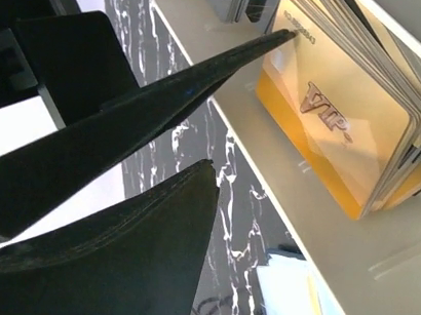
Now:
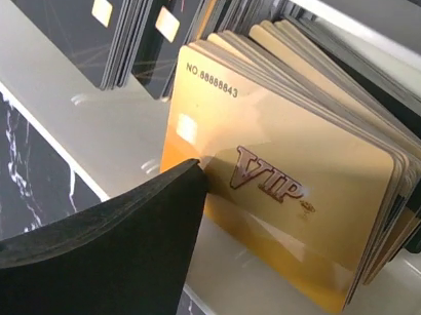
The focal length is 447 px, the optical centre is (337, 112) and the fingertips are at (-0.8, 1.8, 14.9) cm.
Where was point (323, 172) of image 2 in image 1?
[361, 115]
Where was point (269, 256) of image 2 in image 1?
[318, 167]
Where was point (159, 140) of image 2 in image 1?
[258, 66]
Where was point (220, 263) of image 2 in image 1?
[288, 165]
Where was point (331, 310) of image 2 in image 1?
[351, 217]
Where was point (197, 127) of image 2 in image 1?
[285, 61]
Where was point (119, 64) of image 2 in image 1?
[237, 5]
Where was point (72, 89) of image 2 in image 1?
[205, 19]
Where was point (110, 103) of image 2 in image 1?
[229, 33]
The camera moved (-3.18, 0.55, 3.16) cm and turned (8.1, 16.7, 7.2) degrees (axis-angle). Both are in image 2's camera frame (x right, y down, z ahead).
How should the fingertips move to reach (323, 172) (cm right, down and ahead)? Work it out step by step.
In image 1: (361, 115)
Lens distortion: small
Corrected for the turn = (361, 115) rotated by (-8.1, -16.7, -7.2) degrees = (233, 185)
Disparity in x = 233 - 323 = -90 px
Pixels from centre = 233 - 337 = -104 px
Depth = (focal length * move right - pixels from centre * move ahead) / disparity = (447 * (-3.18) - (-104) * 3.16) / (-90) = (-1421.46 - (-328.64)) / (-90) = -1092.82 / (-90) = 12.1 cm
Right of the camera = (x - centre x) * depth / focal length = (323 - 337) * 12.1 / 447 = -0.4 cm
Down from the camera = (y - centre y) * depth / focal length = (172 - 112) * 12.1 / 447 = 1.6 cm
From the fingertips = (right, down, depth) - fingertips = (-0.4, 1.6, 12.1) - (-0.8, 1.8, 14.9) = (0.4, -0.2, -2.8) cm
Between the fingers? no
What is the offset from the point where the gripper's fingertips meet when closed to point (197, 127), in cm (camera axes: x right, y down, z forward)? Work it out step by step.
In image 1: (285, 61)
Lens distortion: small
Corrected for the turn = (285, 61) rotated by (-8.1, -16.7, -7.2) degrees = (142, 139)
Disparity in x = 142 - 197 = -55 px
Pixels from centre = 142 - 337 = -195 px
Depth = (focal length * move right - pixels from centre * move ahead) / disparity = (447 * (-3.18) - (-195) * 3.16) / (-55) = (-1421.46 - (-616.2)) / (-55) = -805.26 / (-55) = 14.6 cm
Right of the camera = (x - centre x) * depth / focal length = (197 - 337) * 14.6 / 447 = -4.6 cm
Down from the camera = (y - centre y) * depth / focal length = (127 - 112) * 14.6 / 447 = 0.5 cm
From the fingertips = (right, down, depth) - fingertips = (-4.6, 0.5, 14.6) - (-0.8, 1.8, 14.9) = (-3.8, -1.3, -0.3) cm
Between the fingers? maybe
